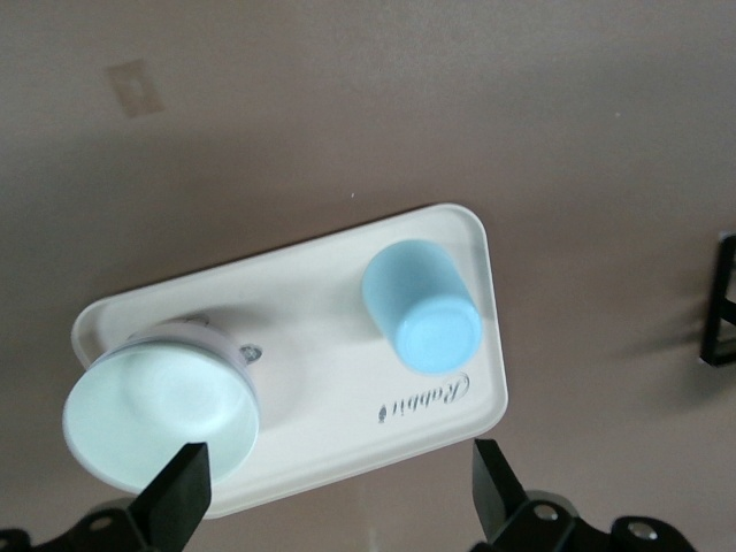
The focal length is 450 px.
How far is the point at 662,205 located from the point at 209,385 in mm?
387

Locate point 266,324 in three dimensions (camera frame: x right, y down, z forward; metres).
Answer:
(-0.080, 0.034, 0.340)

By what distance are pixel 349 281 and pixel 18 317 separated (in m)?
0.231

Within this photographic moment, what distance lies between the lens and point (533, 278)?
368 mm

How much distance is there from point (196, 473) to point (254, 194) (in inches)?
8.06

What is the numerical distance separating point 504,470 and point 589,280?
0.975ft

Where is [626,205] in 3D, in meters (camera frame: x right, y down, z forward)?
(0.205, -0.061, 0.356)

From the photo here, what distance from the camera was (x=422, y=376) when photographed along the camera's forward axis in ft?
1.263

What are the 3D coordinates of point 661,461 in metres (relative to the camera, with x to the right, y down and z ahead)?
(0.318, 0.198, 0.483)

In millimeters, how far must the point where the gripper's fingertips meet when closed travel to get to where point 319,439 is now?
243

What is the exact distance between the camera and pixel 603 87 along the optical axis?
0.317 meters

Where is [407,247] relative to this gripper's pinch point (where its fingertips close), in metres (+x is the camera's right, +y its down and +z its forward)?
(0.036, -0.086, 0.159)

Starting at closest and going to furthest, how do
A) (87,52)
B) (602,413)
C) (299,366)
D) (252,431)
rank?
(87,52) < (252,431) < (299,366) < (602,413)

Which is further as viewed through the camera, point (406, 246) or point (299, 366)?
point (299, 366)

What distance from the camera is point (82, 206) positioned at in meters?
0.287

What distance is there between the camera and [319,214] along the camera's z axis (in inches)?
12.46

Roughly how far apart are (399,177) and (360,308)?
104 mm

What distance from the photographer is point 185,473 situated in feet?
0.426

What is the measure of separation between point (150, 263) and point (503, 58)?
27.9cm

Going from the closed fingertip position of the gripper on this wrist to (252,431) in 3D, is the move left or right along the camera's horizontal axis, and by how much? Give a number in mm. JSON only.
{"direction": "left", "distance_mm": 74}

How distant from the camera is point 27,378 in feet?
1.064

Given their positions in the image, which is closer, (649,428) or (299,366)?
(299,366)

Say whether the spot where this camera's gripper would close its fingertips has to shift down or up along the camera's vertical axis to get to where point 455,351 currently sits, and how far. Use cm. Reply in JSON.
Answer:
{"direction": "up", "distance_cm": 2.2}

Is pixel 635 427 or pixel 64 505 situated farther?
pixel 635 427

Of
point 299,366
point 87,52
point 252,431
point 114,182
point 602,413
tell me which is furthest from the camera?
point 602,413

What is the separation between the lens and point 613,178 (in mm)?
346

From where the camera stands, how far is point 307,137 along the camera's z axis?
29.5cm
